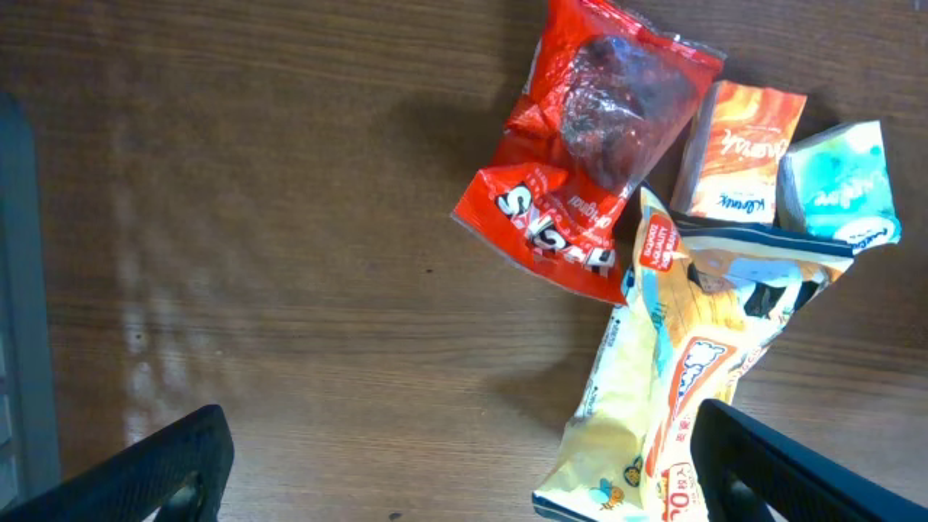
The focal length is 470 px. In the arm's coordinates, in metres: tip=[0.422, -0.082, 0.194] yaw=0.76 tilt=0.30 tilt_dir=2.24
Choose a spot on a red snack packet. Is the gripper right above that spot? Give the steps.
Red snack packet: at (619, 80)
Going straight down, the gripper lands at: (455, 265)
Error right in the picture ≈ 0.084 m
Error up in the picture ≈ 0.104 m
Picture right, in the arm's axes = (cos(yaw), sin(yaw)) = (cos(0.76), sin(0.76)) = (0.725, 0.689)
Picture up, in the arm's axes = (-sin(yaw), cos(yaw)) = (-0.689, 0.725)
Move = error right × picture right + error up × picture up = 0.084 × (0.725, 0.689) + 0.104 × (-0.689, 0.725) = (-0.011, 0.133) m
Target = tip + move = (0.422, -0.082) + (-0.011, 0.133) = (0.411, 0.051) m
Distance to move = √((-0.011)² + 0.133²) = 0.133 m
Lined up (within 0.02 m)? 0.133 ≥ 0.02, so no
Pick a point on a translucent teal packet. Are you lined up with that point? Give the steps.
Translucent teal packet: at (833, 186)
Going straight down, the gripper lands at: (455, 265)
Error right in the picture ≈ 0.216 m
Error up in the picture ≈ 0.051 m
Picture right, in the arm's axes = (cos(yaw), sin(yaw)) = (cos(0.76), sin(0.76)) = (0.725, 0.689)
Picture up, in the arm's axes = (-sin(yaw), cos(yaw)) = (-0.689, 0.725)
Move = error right × picture right + error up × picture up = 0.216 × (0.725, 0.689) + 0.051 × (-0.689, 0.725) = (0.121, 0.186) m
Target = tip + move = (0.422, -0.082) + (0.121, 0.186) = (0.543, 0.104) m
Distance to move = √(0.121² + 0.186²) = 0.222 m
Lined up (within 0.02 m)? 0.222 ≥ 0.02, so no
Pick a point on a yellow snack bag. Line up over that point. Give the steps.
Yellow snack bag: at (722, 277)
Going straight down, the gripper lands at: (455, 265)
Error right in the picture ≈ 0.138 m
Error up in the picture ≈ 0.004 m
Picture right, in the arm's axes = (cos(yaw), sin(yaw)) = (cos(0.76), sin(0.76)) = (0.725, 0.689)
Picture up, in the arm's axes = (-sin(yaw), cos(yaw)) = (-0.689, 0.725)
Move = error right × picture right + error up × picture up = 0.138 × (0.725, 0.689) + 0.004 × (-0.689, 0.725) = (0.097, 0.098) m
Target = tip + move = (0.422, -0.082) + (0.097, 0.098) = (0.519, 0.016) m
Distance to move = √(0.097² + 0.098²) = 0.138 m
Lined up before moving (within 0.02 m)? 0.138 ≥ 0.02, so no
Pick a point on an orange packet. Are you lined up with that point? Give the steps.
Orange packet: at (746, 121)
Going straight down, the gripper lands at: (455, 265)
Error right in the picture ≈ 0.158 m
Error up in the picture ≈ 0.086 m
Picture right, in the arm's axes = (cos(yaw), sin(yaw)) = (cos(0.76), sin(0.76)) = (0.725, 0.689)
Picture up, in the arm's axes = (-sin(yaw), cos(yaw)) = (-0.689, 0.725)
Move = error right × picture right + error up × picture up = 0.158 × (0.725, 0.689) + 0.086 × (-0.689, 0.725) = (0.055, 0.171) m
Target = tip + move = (0.422, -0.082) + (0.055, 0.171) = (0.477, 0.089) m
Distance to move = √(0.055² + 0.171²) = 0.180 m
Lined up (within 0.02 m)? 0.180 ≥ 0.02, so no
